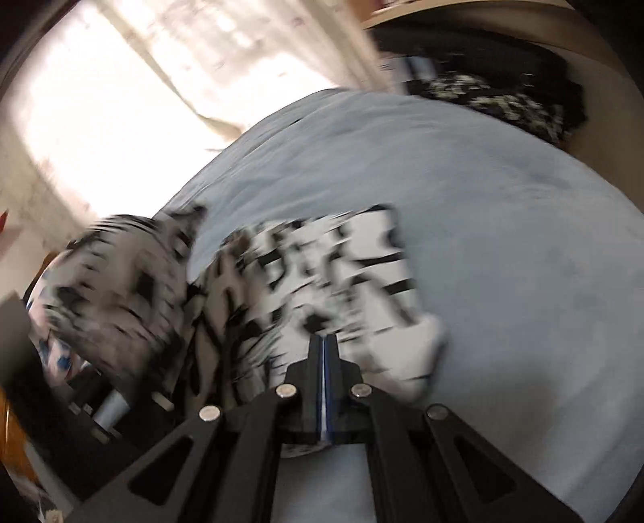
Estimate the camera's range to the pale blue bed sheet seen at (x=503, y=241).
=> Roughly 18.5 centimeters.
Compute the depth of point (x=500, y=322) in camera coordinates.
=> Roughly 15.2 centimeters.
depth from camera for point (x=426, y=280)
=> Roughly 20.7 centimeters.
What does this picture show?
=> A black gripper reaches towards black-and-white patterned fabric lying on a light blue surface, with bright light coming through a curtain behind.
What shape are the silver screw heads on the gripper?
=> Round
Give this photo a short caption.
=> Gripper over patterned fabric
